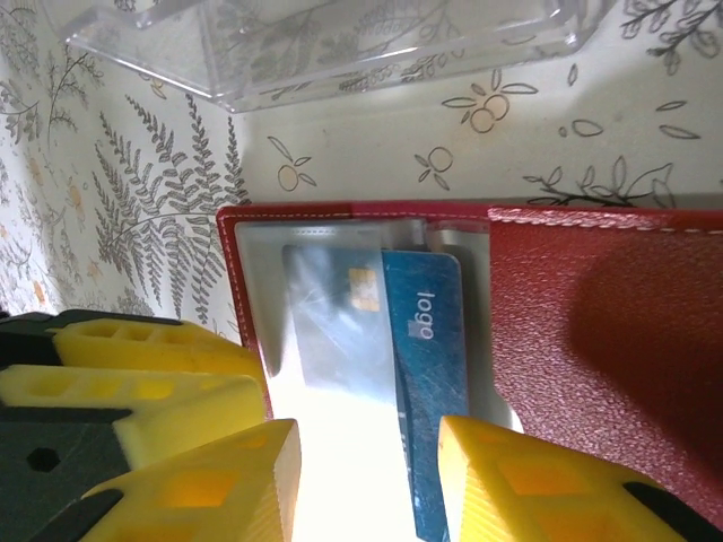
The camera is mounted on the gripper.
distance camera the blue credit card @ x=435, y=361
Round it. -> 4 inches
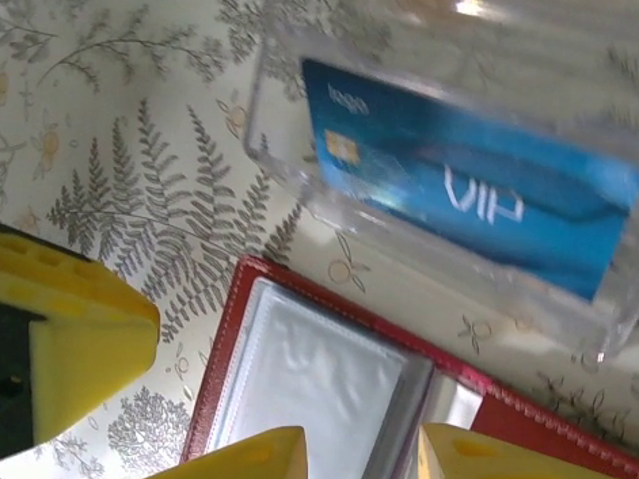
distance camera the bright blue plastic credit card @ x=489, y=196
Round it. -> 5 inches
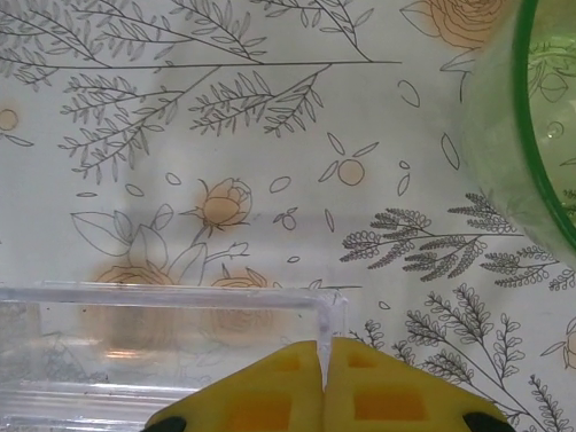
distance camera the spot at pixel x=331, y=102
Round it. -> 6 inches
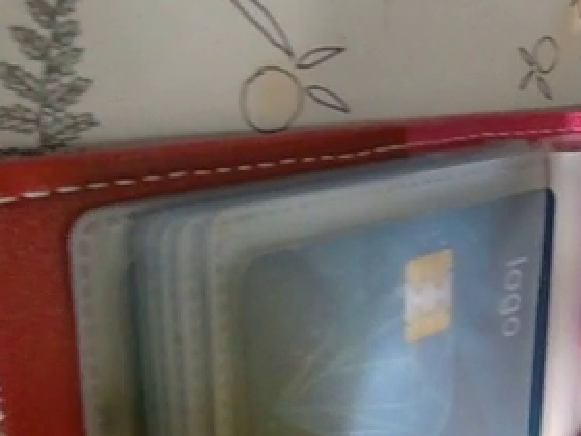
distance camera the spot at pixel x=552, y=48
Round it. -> 5 inches
